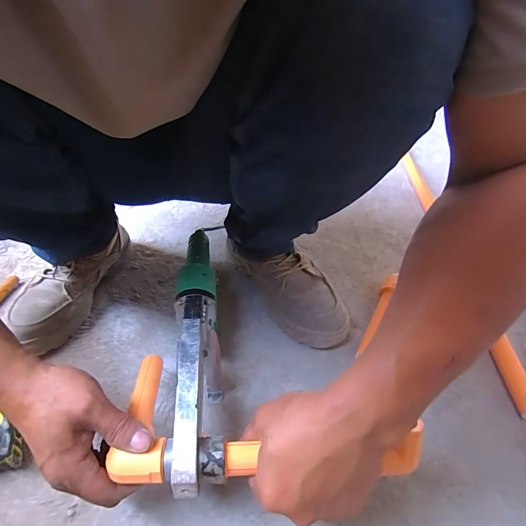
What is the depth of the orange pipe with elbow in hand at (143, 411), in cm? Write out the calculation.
Endpoints: (147, 355), (137, 485)
Real size ~ 13.1 cm
Size in pixels = sqrt((147 - 137)**2 + (485 - 355)**2) = 130 px
Focal length ~ 340 px
Depth = focal length * real size / size in pixels = 340 * 13.1 / 130 = 34.3 cm
